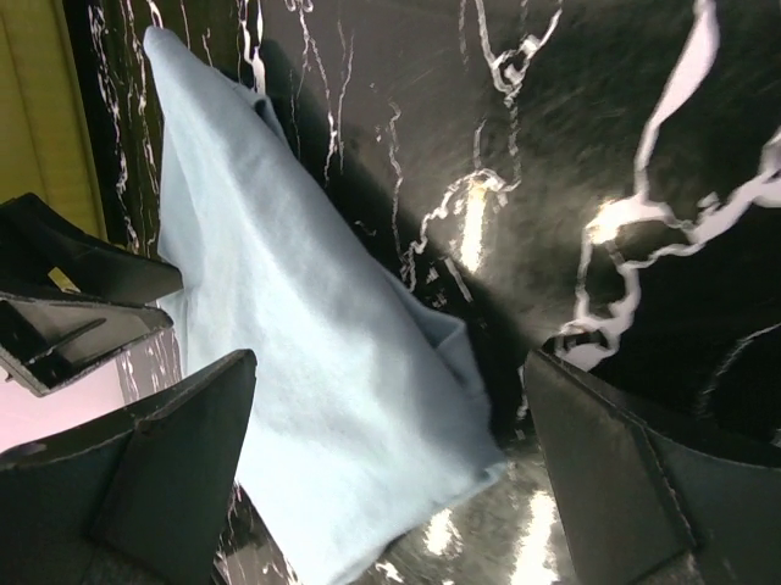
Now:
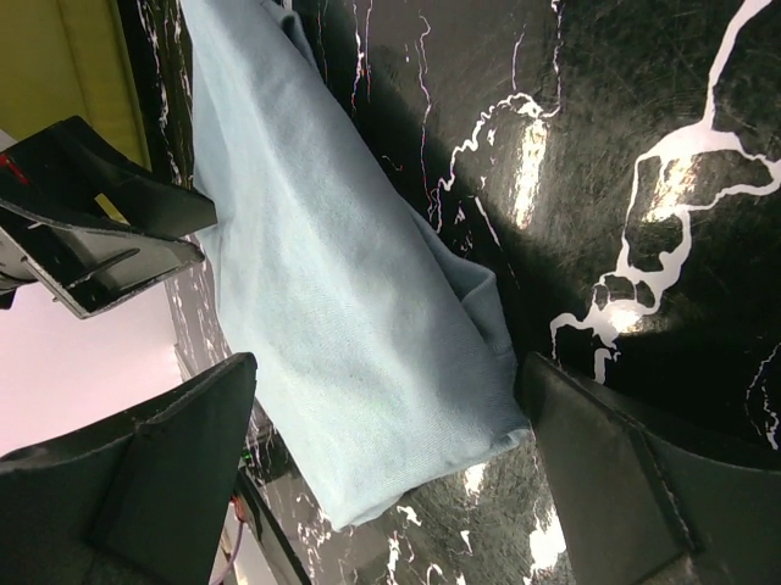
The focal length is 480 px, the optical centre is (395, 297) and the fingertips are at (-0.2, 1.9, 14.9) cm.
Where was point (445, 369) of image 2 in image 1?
[426, 412]
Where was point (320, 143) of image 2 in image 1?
[296, 211]
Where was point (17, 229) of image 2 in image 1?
out of view
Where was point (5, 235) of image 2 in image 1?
out of view
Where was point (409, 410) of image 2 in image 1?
[392, 455]
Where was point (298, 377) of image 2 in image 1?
[275, 435]
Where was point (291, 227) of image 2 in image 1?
[266, 289]
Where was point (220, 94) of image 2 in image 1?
[192, 168]
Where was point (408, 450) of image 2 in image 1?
[392, 495]
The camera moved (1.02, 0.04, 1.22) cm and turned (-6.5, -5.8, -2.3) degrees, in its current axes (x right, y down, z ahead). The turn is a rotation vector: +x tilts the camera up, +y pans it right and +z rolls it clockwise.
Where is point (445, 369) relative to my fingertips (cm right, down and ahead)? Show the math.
Match in image 1: (426, 412)
Lens distortion: small
Without the rotation = (426, 412) rotated by (6.5, 5.8, 2.3) degrees = (471, 359)
Parallax in x = 471 - 445 = 26 px
Pixels from centre = 471 - 395 = 76 px
Depth = (focal length * move right - pixels from centre * move ahead) / parallax = (480 * 1.02 - 76 * 1.22) / 26 = (489.6 - 92.72) / 26 = 396.88 / 26 = 15.3 cm
Right of the camera = (x - centre x) * depth / focal length = (445 - 395) * 15.3 / 480 = 1.6 cm
Down from the camera = (y - centre y) * depth / focal length = (369 - 297) * 15.3 / 480 = 2.3 cm
Offset = (right, down, depth) - fingertips = (1.6, 2.3, 15.3) - (-0.2, 1.9, 14.9) = (1.8, 0.4, 0.4) cm
Between the fingers? yes
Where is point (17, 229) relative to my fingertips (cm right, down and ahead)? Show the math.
Match in image 1: out of view, so can't triangulate
Estimated depth ≈ 26.5 cm
Right of the camera ≈ -21.2 cm
Down from the camera ≈ -3.8 cm
Offset = (right, down, depth) - fingertips = (-21.2, -3.8, 26.5) - (-0.2, 1.9, 14.9) = (-21.0, -5.7, 11.6) cm
Between the fingers? no
